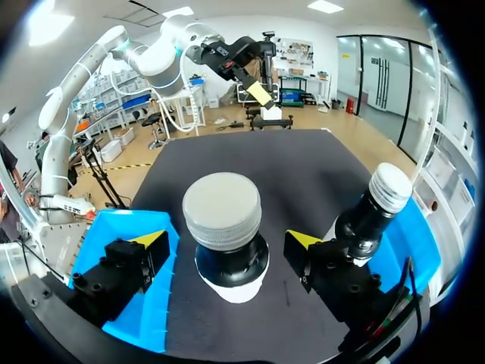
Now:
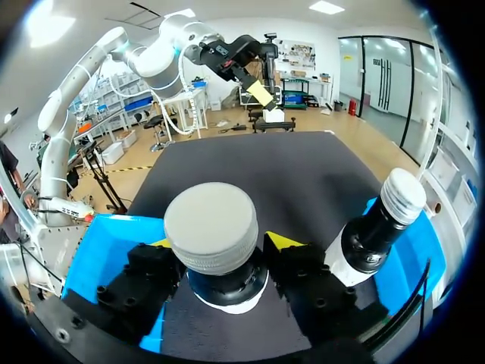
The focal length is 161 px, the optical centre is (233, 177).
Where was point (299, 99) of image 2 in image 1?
[297, 97]
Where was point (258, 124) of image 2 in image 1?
[255, 122]
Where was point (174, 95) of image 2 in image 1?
[175, 94]
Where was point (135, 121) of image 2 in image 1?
[133, 119]
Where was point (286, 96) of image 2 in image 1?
[284, 94]
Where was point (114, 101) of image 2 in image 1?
[111, 99]
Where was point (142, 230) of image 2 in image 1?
[146, 224]
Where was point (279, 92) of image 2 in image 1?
[276, 90]
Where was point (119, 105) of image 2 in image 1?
[117, 103]
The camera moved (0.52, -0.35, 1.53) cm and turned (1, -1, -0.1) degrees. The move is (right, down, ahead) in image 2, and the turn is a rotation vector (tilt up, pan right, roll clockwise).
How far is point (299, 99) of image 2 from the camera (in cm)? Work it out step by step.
Match in image 1: (297, 97)
Lens distortion: too large to triangulate
Depth: about 336.7 cm
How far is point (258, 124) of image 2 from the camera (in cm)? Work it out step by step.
Match in image 1: (255, 122)
Lens distortion: small
Without the rotation = (255, 122) rotated by (-1, 1, 0.1) degrees = (258, 125)
Shift in y = 125 - 124 = 1 px, too small to triangulate
Depth: about 224.4 cm
